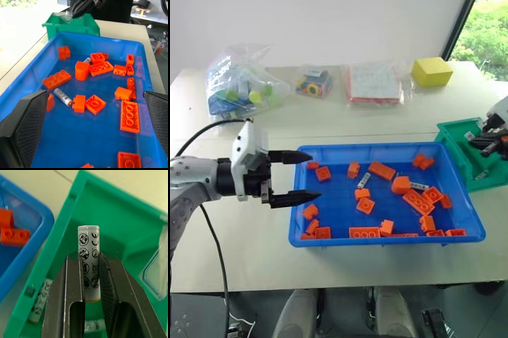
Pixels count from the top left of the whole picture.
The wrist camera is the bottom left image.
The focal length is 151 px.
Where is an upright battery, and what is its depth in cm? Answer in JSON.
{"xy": [88, 243], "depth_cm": 9.1}
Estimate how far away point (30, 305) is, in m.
0.11
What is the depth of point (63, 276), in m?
0.07
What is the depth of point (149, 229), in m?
0.16
